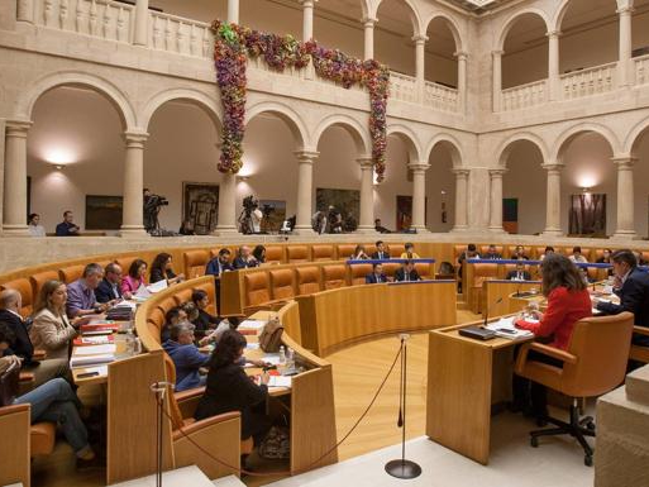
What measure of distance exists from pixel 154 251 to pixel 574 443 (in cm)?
816

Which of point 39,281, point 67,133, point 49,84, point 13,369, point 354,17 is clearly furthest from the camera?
point 354,17

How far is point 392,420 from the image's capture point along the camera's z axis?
5.34 meters

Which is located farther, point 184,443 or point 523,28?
point 523,28

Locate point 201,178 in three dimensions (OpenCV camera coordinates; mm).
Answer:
(-4036, -2119, 16452)

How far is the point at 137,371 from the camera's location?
135 inches

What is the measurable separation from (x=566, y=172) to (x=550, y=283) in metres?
18.0

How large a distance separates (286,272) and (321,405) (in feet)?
17.4

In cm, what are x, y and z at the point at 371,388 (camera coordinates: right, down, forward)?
(59, 183, 636)

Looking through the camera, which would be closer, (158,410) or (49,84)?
(158,410)

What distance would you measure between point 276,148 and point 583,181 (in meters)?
11.9

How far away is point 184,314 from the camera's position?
17.1 ft

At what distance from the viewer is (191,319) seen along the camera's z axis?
5.78 m

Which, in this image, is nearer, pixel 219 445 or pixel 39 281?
pixel 219 445

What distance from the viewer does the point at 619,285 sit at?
6459 millimetres

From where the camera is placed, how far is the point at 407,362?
7590mm

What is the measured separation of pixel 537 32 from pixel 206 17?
1317 cm

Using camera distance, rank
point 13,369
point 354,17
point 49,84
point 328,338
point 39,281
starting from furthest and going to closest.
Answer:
point 354,17
point 49,84
point 328,338
point 39,281
point 13,369

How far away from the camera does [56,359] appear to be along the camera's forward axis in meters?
4.48

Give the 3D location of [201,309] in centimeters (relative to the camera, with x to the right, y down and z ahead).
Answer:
(-152, 81, 620)

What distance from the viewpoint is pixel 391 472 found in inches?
152

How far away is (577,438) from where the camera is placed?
4.30 meters

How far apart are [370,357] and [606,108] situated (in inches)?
484
